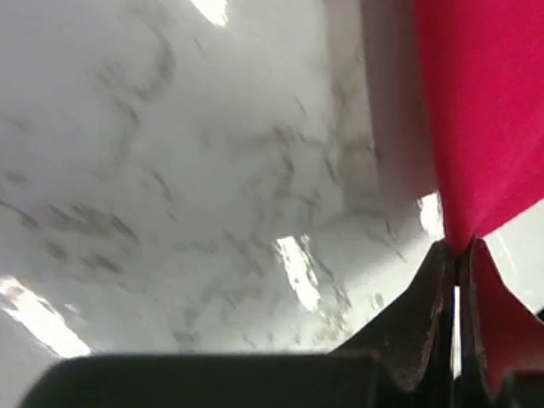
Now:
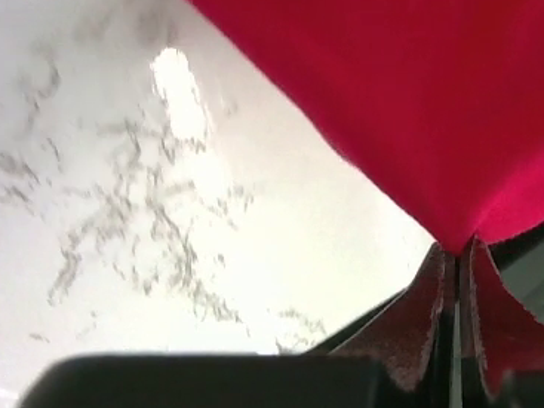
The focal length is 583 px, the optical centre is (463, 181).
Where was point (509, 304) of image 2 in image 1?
on the gripper
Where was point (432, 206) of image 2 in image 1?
moved
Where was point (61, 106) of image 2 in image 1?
[177, 112]
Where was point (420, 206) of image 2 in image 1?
moved
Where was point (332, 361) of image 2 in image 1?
on the gripper
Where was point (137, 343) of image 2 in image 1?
out of view
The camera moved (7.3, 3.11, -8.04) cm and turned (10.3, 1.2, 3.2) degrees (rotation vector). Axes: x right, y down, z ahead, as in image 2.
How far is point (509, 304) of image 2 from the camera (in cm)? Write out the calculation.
Match in image 1: it moves with the camera, so can't triangulate
Depth ≈ 10.2 cm
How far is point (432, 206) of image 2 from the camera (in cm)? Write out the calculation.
Match in image 1: it moved, so can't triangulate
Depth ≈ 14.2 cm
